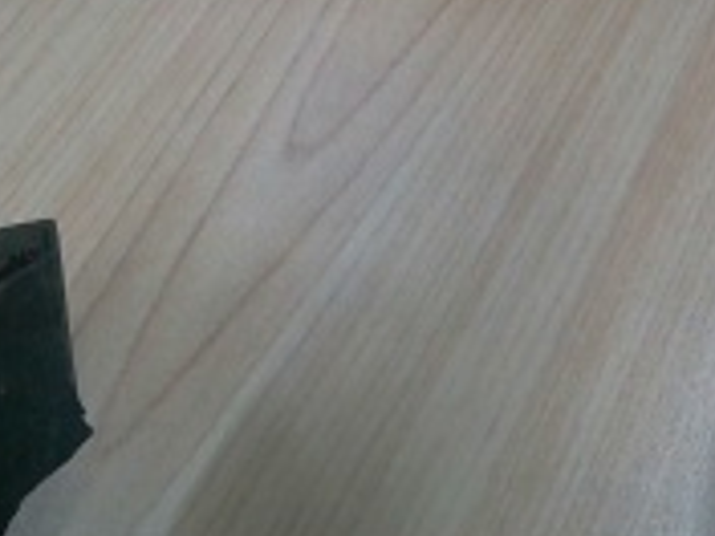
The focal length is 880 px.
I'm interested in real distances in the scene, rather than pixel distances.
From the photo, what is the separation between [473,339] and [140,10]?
82mm

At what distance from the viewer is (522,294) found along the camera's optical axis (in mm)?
121

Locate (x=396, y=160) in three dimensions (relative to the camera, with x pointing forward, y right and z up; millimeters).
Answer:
(132, 6, 16)

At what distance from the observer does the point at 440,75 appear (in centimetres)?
13.8

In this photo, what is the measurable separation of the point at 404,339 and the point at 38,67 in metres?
0.08

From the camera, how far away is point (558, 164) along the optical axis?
0.423 feet

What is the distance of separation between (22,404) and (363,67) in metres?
0.08

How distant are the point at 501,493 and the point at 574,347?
2.2 centimetres

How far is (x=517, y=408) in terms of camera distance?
11.5 cm

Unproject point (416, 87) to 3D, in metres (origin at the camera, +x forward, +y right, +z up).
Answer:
(0.137, 0.009, 0.028)

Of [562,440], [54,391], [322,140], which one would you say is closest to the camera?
[54,391]

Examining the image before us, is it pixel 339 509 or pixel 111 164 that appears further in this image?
pixel 111 164

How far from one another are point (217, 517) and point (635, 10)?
0.10 m

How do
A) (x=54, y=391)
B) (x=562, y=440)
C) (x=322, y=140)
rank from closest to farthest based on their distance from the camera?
(x=54, y=391), (x=562, y=440), (x=322, y=140)

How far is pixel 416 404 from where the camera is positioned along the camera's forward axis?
0.12 meters

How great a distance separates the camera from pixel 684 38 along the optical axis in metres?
0.14

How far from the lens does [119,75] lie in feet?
0.48

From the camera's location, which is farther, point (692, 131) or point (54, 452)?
point (692, 131)

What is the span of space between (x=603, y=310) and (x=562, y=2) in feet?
0.18

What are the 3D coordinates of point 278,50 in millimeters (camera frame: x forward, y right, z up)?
(144, -13, 36)

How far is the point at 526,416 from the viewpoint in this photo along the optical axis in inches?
4.50

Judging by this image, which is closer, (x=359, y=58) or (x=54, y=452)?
(x=54, y=452)

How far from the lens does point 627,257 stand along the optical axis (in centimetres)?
12.1
